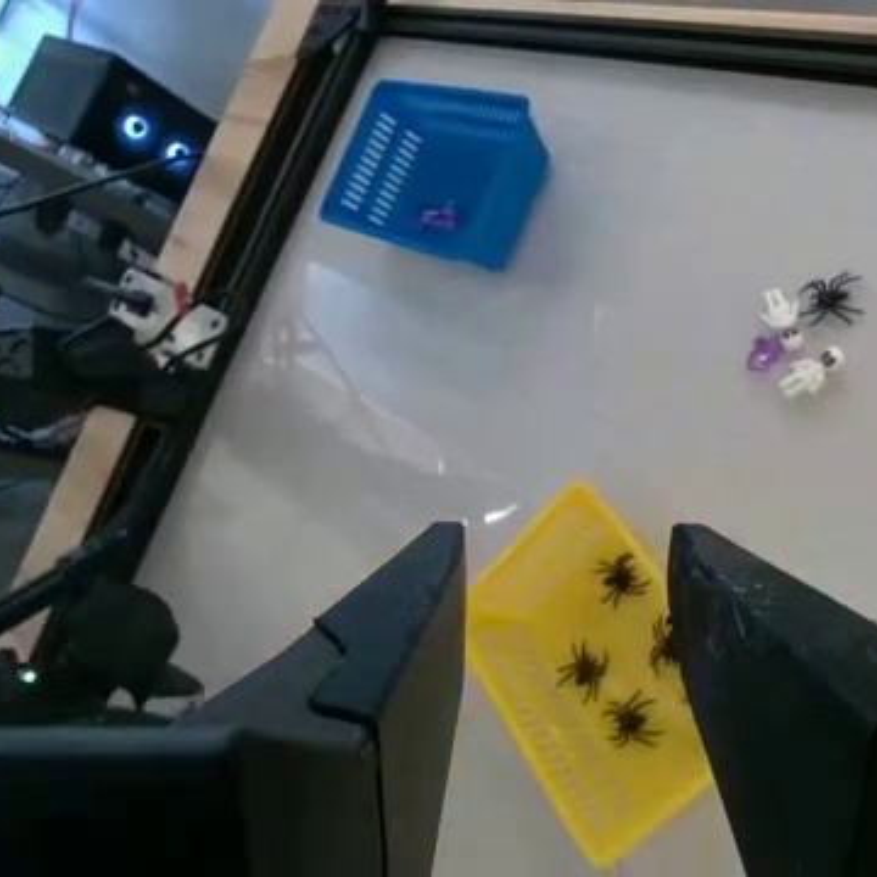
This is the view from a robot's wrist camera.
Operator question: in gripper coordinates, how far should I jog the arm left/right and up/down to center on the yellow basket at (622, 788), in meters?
0.048 meters right, 0.262 meters down.
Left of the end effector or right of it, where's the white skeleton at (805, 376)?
Right.
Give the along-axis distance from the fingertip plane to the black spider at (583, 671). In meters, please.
Approximately 0.272 meters.
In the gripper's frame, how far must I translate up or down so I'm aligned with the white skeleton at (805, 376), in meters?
0.059 meters down.
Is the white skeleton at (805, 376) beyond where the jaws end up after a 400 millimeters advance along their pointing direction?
No.
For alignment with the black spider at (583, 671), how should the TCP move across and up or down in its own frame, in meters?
0.030 meters right, 0.223 meters down.
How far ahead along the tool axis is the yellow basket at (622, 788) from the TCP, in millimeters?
Approximately 226 millimeters.
